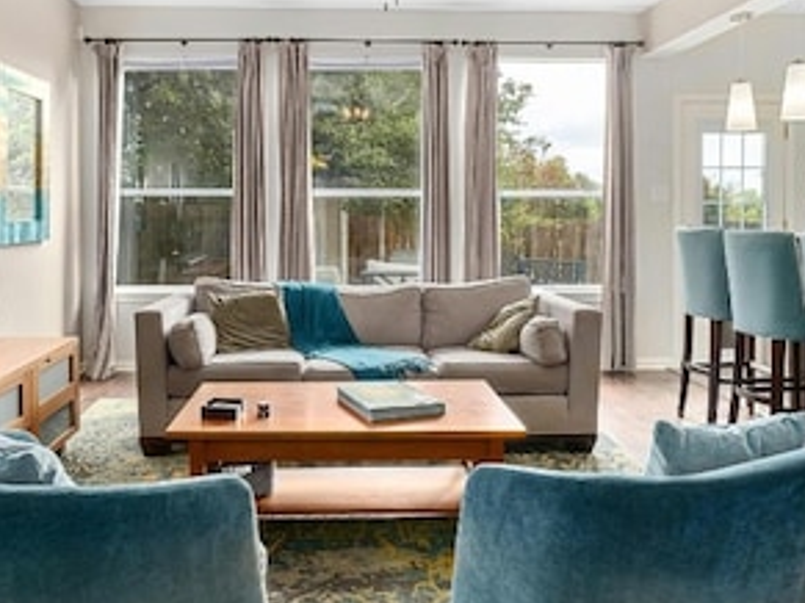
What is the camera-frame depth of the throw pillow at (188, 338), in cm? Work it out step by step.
Edges: (192, 313), (192, 370)
Real span parallel to the image plane ≈ 27.8 cm
Apparent span = 370 - 313 = 57 px
Focal length ≈ 820 px
Depth = focal length × real span / apparent span = 820 × 27.8 / 57 = 399.9 cm
